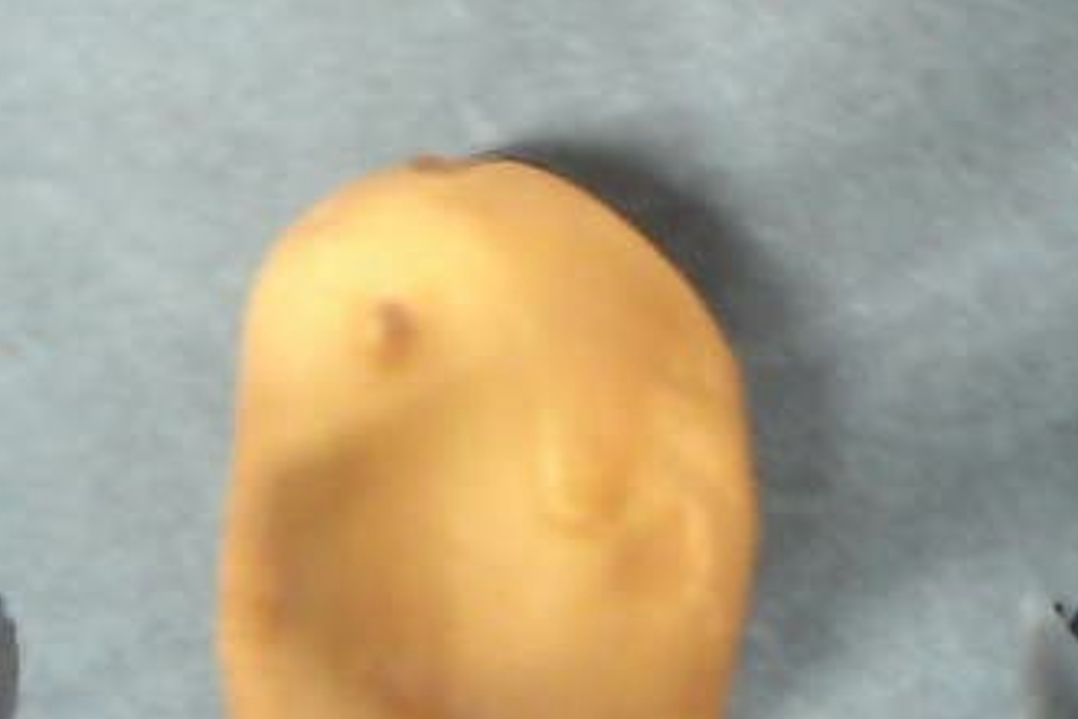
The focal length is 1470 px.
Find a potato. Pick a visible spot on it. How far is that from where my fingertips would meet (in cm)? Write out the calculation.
Where the fingertips would meet: pixel (546, 635), depth: about 13.4 cm
Potato: pixel (491, 504), depth: about 15.2 cm
Forward = object depth - fingertip depth = 15.2 - 13.4 = 1.8 cm
Right of the fingertips: about -0.6 cm
Down from the fingertips: about -1.0 cm
Distance = sqrt(forward^2 + right^2 + down^2) = sqrt(1.8^2 + (-0.6)^2 + (-1.0)^2) = 2.1 cm
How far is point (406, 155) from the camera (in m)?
0.196
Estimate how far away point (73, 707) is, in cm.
21.1
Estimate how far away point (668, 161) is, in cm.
19.7
